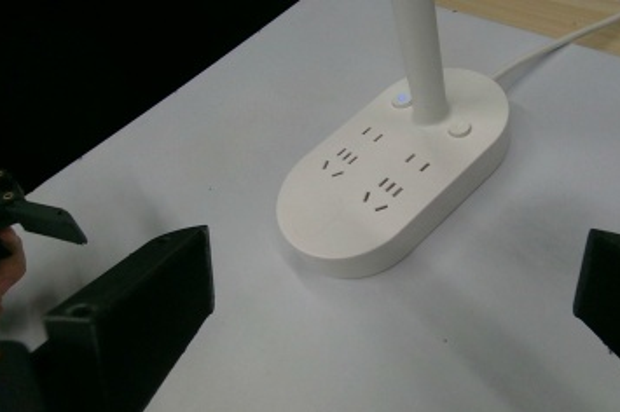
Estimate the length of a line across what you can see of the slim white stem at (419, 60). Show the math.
Real span ≈ 2.1 cm
Opposite edges: (404, 63), (440, 58)
Span in pixels = √((440 - 404)² + (63 - 58)²) = 36 px
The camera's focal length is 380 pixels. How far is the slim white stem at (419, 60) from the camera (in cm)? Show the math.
Distance = focal length × real span / span in pixels = 380 × 2.1 / 36 = 22.2 cm
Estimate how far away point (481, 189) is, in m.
0.252
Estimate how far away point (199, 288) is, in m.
0.085
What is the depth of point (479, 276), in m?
0.220
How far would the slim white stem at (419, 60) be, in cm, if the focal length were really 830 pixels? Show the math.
Distance = focal length × real span / span in pixels = 830 × 2.1 / 36 = 48.4 cm
